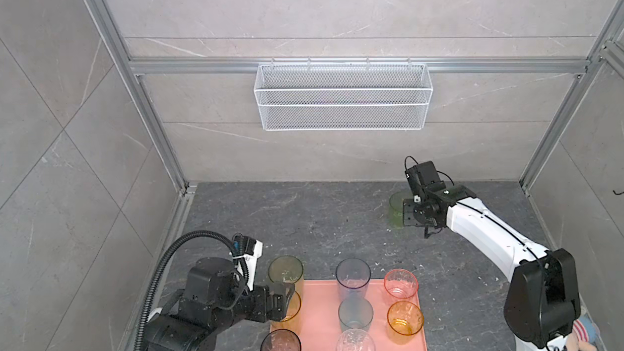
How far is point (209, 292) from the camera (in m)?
0.51
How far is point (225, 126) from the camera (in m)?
1.10
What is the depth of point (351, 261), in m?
0.86
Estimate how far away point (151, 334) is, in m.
0.47
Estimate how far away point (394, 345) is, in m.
0.88
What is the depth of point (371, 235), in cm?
110.0
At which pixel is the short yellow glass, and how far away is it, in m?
(405, 319), 0.908 m
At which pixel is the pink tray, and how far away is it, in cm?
(378, 338), 91.0 cm
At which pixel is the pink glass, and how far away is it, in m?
(401, 285), 0.957 m
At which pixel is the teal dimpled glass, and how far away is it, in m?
(355, 313), 0.897 m
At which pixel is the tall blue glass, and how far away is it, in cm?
(353, 274), 88.0 cm
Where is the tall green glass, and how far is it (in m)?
(290, 269), 0.884 m
